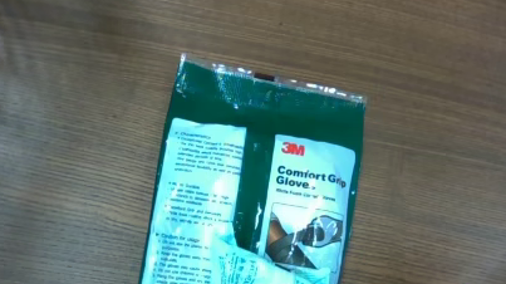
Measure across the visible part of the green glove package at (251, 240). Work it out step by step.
True size: about 12.5 cm
Endpoints: (150, 223), (341, 255)
Size in the image = sqrt((341 - 150)^2 + (255 - 223)^2) = 194 px
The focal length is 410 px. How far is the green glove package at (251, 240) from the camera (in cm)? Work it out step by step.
Depth = focal length * true size / size in the image = 410 * 12.5 / 194 = 26.4 cm
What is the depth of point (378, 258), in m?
0.287
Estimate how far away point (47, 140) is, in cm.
26.9
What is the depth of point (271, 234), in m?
0.265
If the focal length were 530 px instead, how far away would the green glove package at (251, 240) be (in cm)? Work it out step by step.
Depth = focal length * true size / size in the image = 530 * 12.5 / 194 = 34.1 cm
